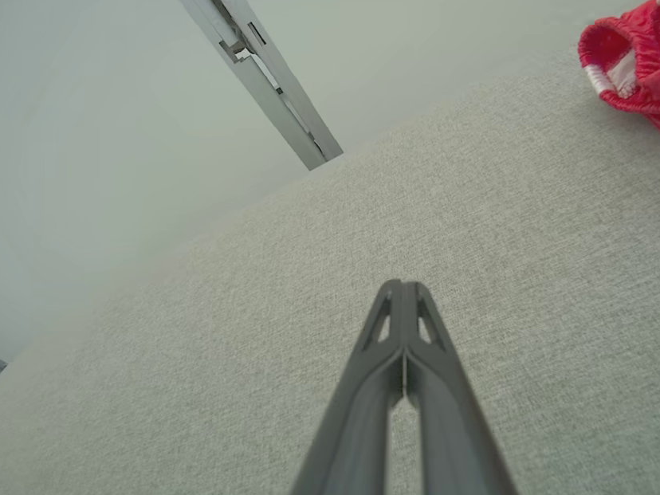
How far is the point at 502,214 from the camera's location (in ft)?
0.696

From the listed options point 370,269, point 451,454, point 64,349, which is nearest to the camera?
point 451,454

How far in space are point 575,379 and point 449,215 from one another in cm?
12.4

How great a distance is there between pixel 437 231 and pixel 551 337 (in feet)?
0.322

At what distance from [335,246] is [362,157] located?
0.129m

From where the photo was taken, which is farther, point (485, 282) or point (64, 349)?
point (64, 349)

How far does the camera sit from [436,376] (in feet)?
0.232

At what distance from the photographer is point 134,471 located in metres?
0.253

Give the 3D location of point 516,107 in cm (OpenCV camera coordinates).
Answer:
(13.9, -10.6, 28.2)

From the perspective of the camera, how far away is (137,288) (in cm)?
47.6

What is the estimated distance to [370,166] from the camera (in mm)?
347

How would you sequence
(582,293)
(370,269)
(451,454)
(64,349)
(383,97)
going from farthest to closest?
(383,97)
(64,349)
(370,269)
(582,293)
(451,454)

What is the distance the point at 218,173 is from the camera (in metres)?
0.732

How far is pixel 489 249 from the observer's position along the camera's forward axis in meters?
0.200

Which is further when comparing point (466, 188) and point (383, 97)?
point (383, 97)

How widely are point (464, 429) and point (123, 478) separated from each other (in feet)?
0.884

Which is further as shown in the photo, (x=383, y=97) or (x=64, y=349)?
(x=383, y=97)

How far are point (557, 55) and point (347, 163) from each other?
20.6cm

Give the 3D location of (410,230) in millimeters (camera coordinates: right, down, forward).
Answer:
(52, -11, 250)

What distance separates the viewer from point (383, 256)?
0.247 meters

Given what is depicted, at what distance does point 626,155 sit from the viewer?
19.0cm

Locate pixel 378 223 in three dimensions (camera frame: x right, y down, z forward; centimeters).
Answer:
(3.4, -1.7, 27.5)

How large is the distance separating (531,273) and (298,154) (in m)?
0.566
